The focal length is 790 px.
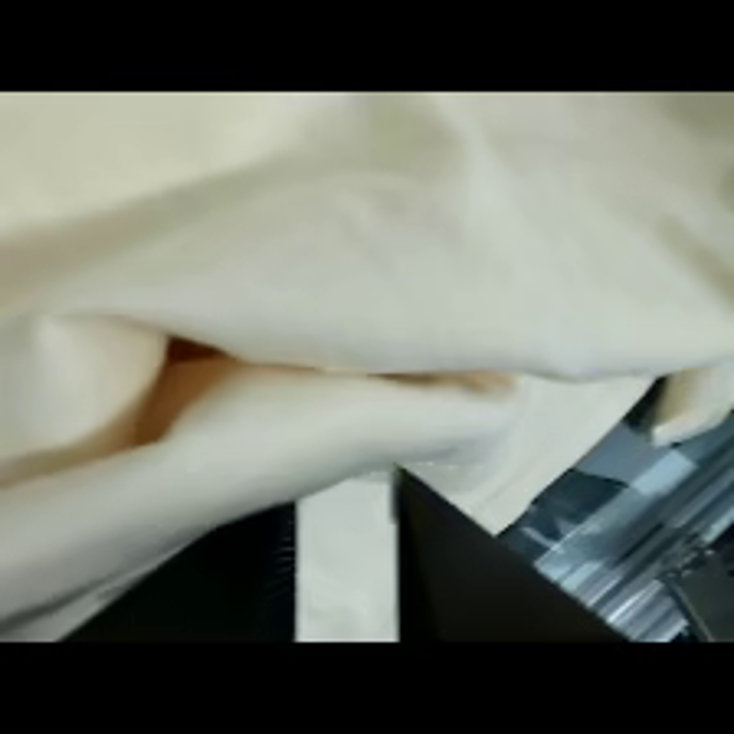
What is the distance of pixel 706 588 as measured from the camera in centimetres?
44.8

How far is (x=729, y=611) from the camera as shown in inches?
17.21

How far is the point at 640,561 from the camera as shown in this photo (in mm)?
456

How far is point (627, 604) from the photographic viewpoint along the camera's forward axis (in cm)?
46.8
